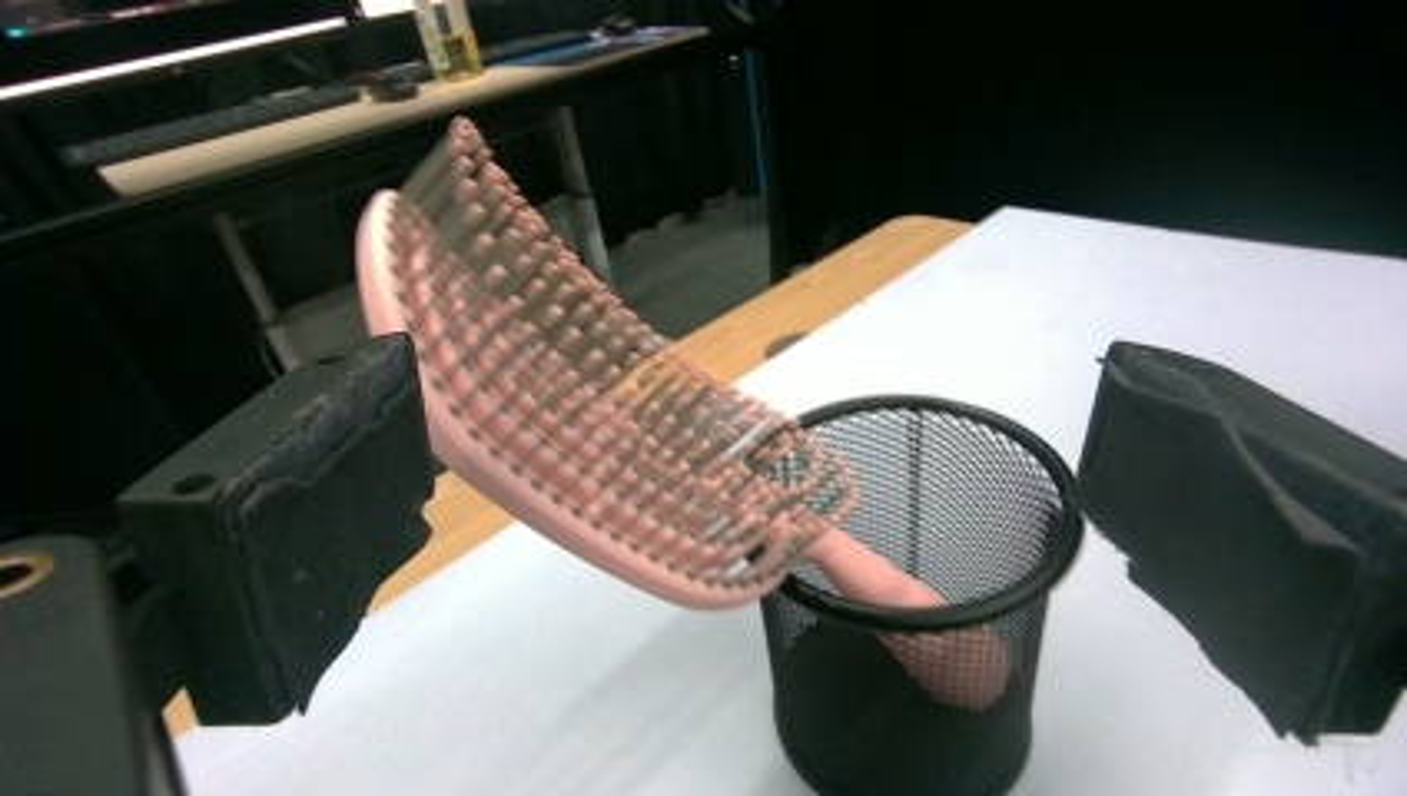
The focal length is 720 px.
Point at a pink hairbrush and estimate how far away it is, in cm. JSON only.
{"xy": [681, 485], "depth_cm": 15.5}
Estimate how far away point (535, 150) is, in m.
1.830
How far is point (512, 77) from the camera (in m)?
1.169
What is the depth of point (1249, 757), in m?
0.216
